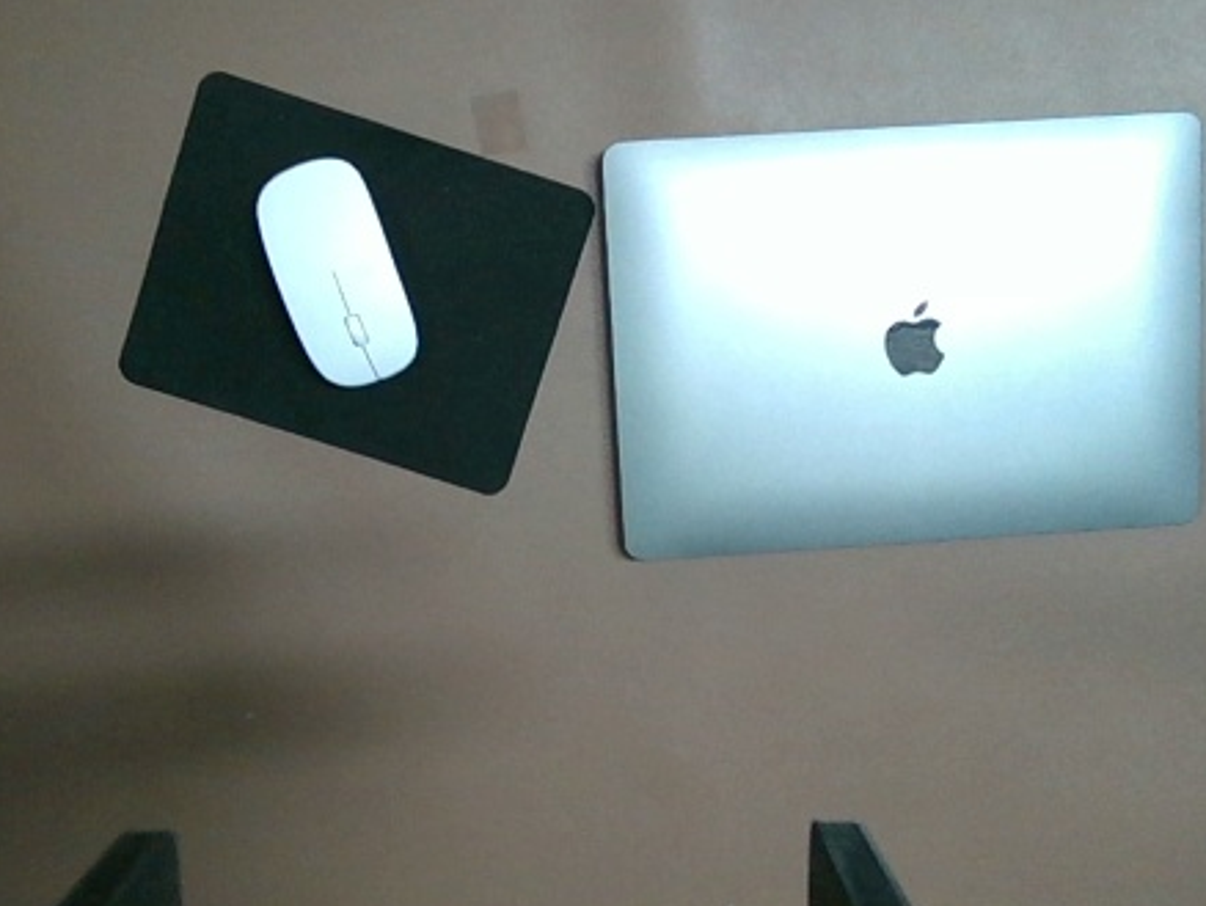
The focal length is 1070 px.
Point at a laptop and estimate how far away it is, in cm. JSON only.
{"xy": [893, 337], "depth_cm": 54.1}
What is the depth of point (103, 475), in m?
0.550
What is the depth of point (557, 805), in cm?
57.4
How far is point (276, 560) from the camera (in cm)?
55.6
